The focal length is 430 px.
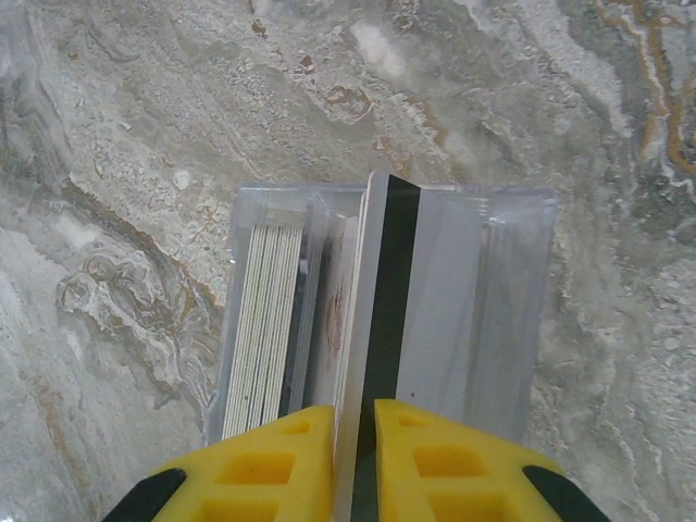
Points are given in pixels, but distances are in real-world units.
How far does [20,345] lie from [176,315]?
0.125m

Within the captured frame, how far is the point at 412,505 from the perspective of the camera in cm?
5.5

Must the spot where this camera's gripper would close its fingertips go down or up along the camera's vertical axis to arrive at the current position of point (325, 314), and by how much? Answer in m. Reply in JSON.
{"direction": "up", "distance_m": 0.020}

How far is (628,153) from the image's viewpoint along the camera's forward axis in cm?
14.3

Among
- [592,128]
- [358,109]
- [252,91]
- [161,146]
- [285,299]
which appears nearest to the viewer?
[285,299]

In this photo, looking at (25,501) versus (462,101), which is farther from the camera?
(25,501)

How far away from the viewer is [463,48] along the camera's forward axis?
0.543 ft

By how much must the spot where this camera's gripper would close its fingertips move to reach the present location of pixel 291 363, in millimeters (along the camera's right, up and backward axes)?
(-18, 5, -33)

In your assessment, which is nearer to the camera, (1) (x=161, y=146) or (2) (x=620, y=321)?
(2) (x=620, y=321)

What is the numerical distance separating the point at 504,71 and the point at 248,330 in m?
0.132

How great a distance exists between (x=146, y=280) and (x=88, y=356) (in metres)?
0.059

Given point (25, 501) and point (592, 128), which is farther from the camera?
point (25, 501)

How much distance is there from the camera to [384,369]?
0.331ft

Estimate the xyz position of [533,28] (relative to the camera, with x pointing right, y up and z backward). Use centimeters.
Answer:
(6.8, 8.6, -15.6)

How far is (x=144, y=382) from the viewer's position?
0.218 metres

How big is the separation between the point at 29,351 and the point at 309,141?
0.704 feet

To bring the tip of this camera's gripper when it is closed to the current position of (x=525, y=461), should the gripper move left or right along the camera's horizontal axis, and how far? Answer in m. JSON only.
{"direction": "right", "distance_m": 0.026}

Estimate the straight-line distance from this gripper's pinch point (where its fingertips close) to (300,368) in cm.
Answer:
3.7

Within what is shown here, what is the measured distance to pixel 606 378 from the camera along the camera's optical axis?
14.1 cm

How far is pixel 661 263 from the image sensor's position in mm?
137

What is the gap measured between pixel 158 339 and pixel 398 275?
0.161 meters

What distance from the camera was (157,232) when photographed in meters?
0.220

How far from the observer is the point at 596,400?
0.142m

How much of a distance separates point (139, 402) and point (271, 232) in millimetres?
147

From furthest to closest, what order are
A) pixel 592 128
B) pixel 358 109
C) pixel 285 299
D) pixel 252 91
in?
pixel 252 91 > pixel 358 109 > pixel 592 128 > pixel 285 299

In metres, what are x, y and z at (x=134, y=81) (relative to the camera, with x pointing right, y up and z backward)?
(-0.119, 0.100, -0.232)

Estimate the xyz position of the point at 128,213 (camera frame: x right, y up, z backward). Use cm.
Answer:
(-11.9, 2.6, -22.8)
